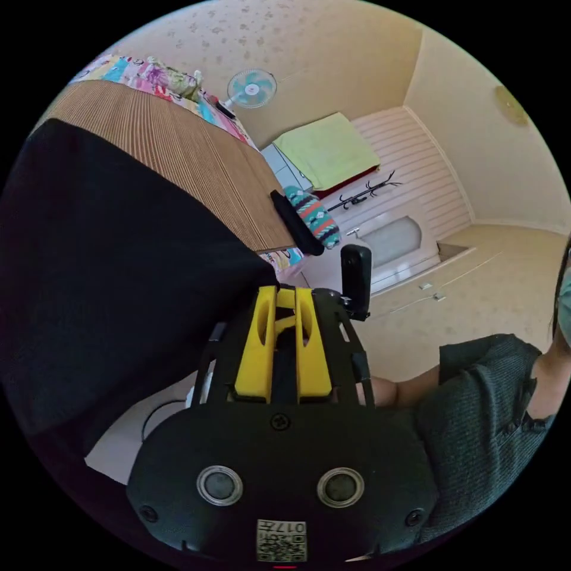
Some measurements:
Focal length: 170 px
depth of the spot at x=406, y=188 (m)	1.65
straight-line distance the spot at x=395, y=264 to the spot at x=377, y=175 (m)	1.23
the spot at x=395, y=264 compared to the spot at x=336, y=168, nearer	spot at x=336, y=168
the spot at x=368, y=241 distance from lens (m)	2.08
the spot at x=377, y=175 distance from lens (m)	1.69
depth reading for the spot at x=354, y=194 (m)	1.86
